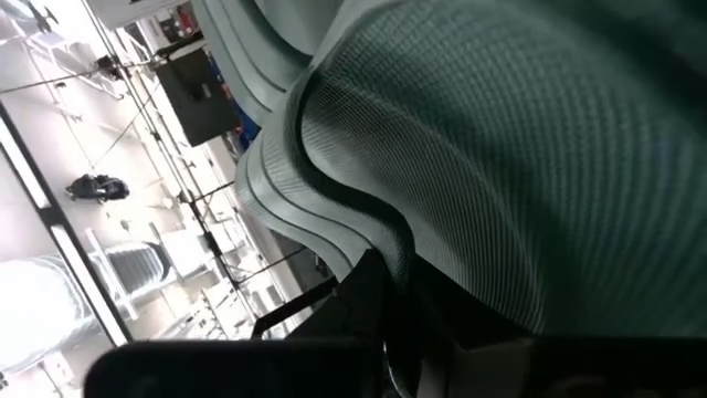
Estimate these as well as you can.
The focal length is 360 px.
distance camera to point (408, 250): 0.09 metres
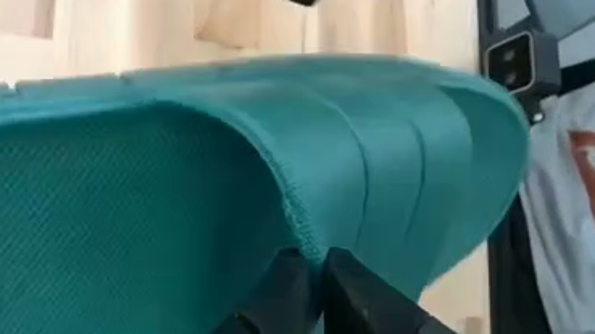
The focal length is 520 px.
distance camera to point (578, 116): 0.70 metres
